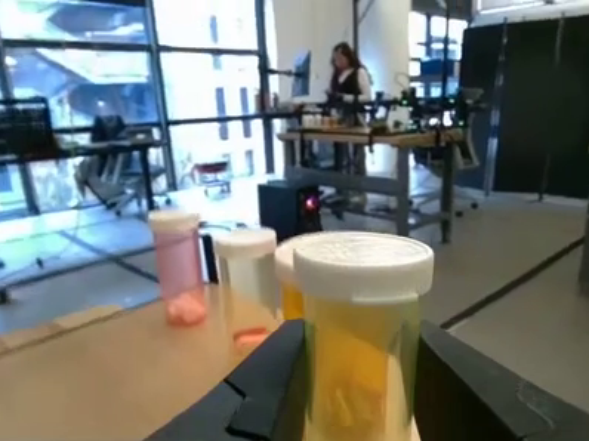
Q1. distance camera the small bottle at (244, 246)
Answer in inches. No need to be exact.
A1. 8 inches

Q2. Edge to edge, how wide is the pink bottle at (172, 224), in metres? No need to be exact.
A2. 0.02 metres

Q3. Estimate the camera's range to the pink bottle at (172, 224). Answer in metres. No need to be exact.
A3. 0.24 metres

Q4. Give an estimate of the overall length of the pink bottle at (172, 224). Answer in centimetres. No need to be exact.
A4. 6 centimetres

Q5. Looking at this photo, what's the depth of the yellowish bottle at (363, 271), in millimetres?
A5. 89 millimetres

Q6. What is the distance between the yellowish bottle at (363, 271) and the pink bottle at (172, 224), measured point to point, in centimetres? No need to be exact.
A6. 18 centimetres

